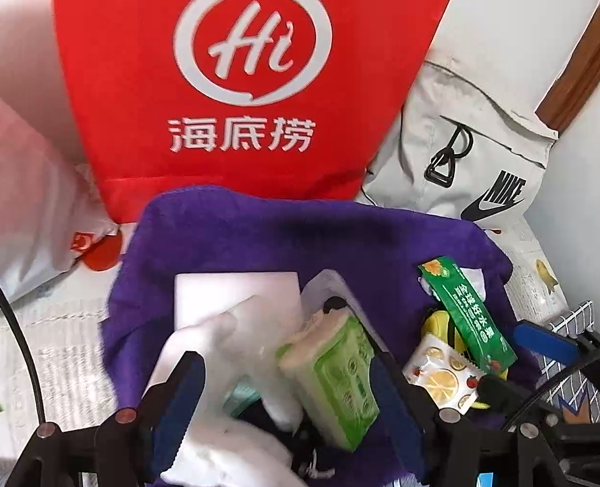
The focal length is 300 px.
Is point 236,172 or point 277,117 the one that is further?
point 236,172

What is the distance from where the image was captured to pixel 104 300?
0.187m

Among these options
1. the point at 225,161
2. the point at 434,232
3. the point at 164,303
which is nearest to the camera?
the point at 164,303

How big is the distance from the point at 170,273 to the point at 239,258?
0.058 metres

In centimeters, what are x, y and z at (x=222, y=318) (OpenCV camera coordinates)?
(-4.1, 3.9, 14.9)

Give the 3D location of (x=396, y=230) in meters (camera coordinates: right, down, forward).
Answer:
(0.091, -0.014, 0.272)

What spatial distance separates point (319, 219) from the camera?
0.804 ft

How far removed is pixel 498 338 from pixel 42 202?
0.390 meters

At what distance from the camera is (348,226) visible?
256 mm

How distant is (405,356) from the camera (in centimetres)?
21.8

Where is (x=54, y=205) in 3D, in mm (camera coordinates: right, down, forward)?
(-180, -35, 163)

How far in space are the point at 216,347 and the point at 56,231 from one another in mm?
159

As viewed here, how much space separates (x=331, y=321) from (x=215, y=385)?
0.073 m

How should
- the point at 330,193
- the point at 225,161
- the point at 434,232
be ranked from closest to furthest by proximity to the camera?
the point at 225,161, the point at 330,193, the point at 434,232

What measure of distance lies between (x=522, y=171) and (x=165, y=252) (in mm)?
402

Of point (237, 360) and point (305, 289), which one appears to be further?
point (305, 289)

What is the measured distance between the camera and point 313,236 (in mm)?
249

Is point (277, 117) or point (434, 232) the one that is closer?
point (277, 117)

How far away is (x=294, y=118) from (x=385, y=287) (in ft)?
0.519

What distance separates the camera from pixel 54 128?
15.5 centimetres

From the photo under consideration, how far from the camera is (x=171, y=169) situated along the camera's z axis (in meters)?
0.198

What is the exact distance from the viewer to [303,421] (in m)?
0.150

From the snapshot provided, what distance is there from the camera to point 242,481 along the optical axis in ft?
0.340
